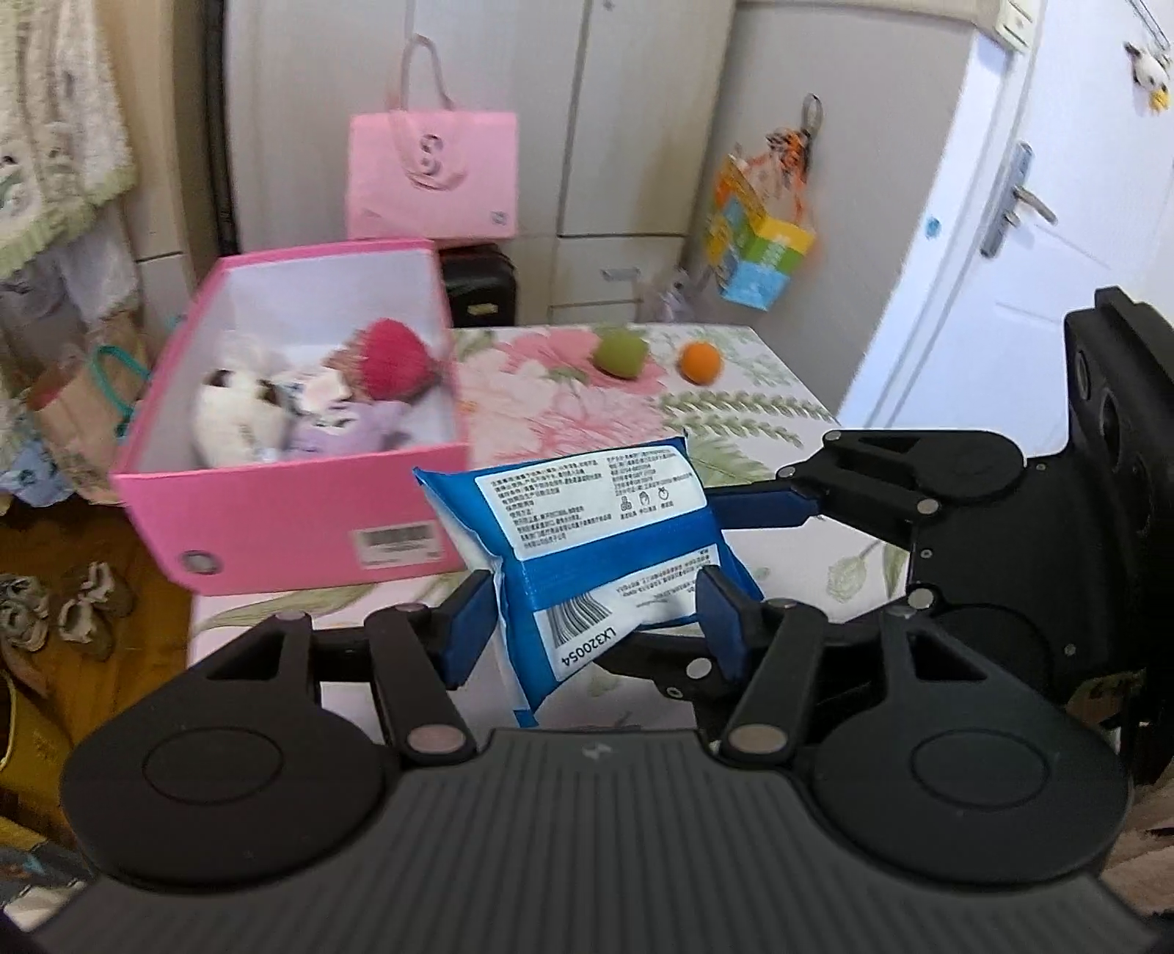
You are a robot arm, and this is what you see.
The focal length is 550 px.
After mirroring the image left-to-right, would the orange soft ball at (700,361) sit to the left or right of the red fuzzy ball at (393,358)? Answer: Left
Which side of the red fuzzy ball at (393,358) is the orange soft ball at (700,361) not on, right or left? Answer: Left
